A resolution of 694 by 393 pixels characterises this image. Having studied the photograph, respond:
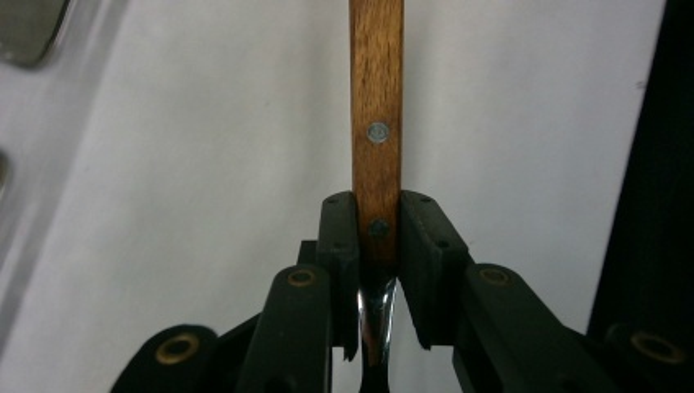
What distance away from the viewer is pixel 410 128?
14.2 cm

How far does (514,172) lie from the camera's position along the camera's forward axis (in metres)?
0.139

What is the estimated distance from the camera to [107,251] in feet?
0.461

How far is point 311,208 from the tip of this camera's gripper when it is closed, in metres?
0.035

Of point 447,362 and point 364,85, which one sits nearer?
point 364,85

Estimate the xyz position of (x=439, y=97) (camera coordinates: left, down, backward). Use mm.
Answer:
(-37, -40, -143)

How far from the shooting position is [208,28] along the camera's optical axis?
0.491ft

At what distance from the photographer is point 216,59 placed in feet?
0.485

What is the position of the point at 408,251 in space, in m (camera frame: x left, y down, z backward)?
(-0.014, 0.013, -0.083)

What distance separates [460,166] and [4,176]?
7.29 inches

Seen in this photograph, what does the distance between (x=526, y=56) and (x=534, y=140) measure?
0.114 feet

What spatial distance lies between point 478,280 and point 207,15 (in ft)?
0.497

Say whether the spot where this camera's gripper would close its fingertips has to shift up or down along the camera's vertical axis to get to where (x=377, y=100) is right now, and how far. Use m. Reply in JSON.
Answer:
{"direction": "up", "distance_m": 0.030}

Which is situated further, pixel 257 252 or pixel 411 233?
pixel 257 252

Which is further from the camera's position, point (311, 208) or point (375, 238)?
point (311, 208)

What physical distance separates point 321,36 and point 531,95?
89 mm

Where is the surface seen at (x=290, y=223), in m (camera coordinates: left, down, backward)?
(0.022, 0.010, -0.139)

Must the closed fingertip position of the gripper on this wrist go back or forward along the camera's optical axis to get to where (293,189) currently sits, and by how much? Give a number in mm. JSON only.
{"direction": "forward", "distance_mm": 27}

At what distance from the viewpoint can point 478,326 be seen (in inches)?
2.29

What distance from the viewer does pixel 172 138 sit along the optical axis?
0.145 metres

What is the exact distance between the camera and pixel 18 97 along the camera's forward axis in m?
0.149

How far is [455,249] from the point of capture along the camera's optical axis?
0.068 m

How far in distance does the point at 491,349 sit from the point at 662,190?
165mm

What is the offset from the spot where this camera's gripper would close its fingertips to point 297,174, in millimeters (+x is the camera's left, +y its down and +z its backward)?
(29, -16, -28)
